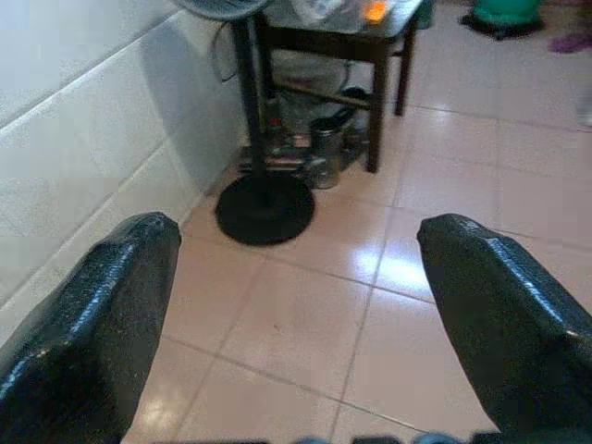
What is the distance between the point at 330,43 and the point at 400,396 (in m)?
0.816

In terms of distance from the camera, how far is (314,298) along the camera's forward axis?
91.0cm

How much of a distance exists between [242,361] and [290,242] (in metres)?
0.327

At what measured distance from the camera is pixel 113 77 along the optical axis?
73.4 centimetres

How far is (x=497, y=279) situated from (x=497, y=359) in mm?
15

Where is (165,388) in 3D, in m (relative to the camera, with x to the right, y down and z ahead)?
(-0.278, 0.365, 0.801)

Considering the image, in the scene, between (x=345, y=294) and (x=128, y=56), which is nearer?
(x=128, y=56)

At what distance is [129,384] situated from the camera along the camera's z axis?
7.0cm

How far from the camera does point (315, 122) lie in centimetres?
104.8

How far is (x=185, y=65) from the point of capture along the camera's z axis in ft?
3.005

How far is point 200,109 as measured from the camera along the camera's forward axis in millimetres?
1012

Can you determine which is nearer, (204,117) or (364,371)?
(364,371)

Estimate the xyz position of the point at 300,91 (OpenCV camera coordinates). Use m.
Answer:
(0.013, -0.366, 1.093)

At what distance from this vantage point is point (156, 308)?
0.271 ft

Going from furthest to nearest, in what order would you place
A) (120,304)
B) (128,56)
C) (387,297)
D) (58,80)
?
1. (387,297)
2. (128,56)
3. (58,80)
4. (120,304)

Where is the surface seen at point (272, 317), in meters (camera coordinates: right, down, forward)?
(-0.054, 0.235, 0.885)

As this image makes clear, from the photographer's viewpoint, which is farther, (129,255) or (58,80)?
(58,80)

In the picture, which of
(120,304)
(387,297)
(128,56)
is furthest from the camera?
(387,297)

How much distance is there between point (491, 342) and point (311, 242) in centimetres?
94.2

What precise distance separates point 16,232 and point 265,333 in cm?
51.9

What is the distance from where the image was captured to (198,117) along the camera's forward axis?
1011 mm

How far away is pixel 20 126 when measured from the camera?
598 millimetres
